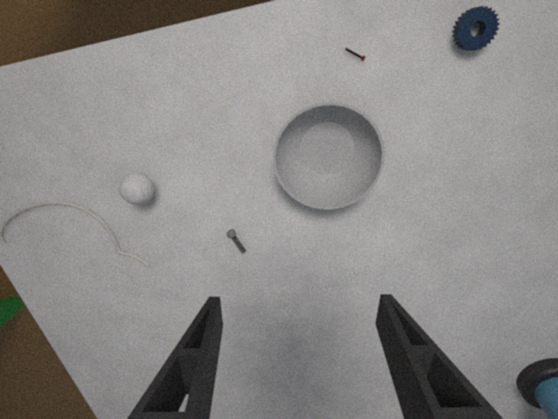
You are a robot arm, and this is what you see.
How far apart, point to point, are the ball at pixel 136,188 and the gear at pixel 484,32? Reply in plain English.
Somewhere around 0.394 meters.

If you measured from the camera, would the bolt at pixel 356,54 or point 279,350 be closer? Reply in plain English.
The bolt at pixel 356,54 is closest.

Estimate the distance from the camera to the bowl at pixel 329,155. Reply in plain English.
It's 0.395 meters away.

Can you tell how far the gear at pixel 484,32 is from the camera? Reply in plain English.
I'd estimate 0.319 meters.

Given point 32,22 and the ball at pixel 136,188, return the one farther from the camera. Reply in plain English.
Farther: point 32,22

